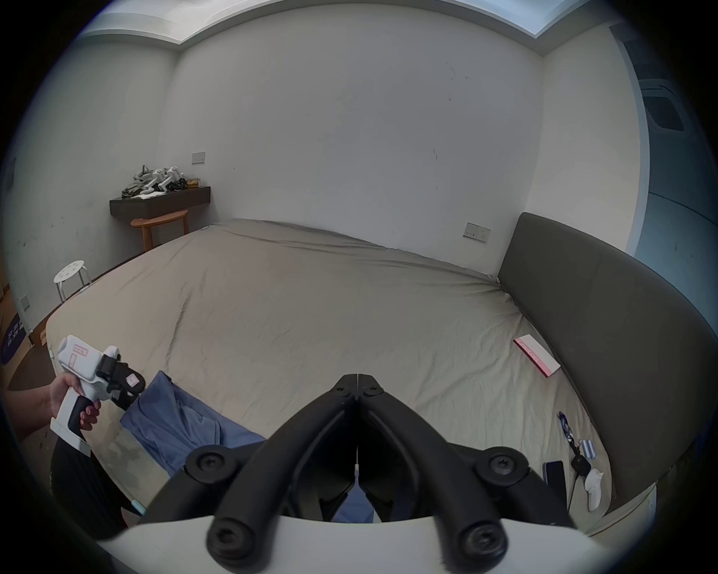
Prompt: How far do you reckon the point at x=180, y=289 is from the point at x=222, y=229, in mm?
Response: around 724 mm

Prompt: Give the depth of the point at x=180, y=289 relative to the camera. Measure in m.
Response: around 0.573 m

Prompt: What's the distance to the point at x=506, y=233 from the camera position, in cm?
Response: around 117.0 cm

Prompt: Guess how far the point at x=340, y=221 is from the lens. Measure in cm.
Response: around 133.1 cm

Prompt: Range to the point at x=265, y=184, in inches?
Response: around 50.2 in

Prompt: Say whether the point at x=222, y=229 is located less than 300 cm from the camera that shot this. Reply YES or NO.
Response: YES

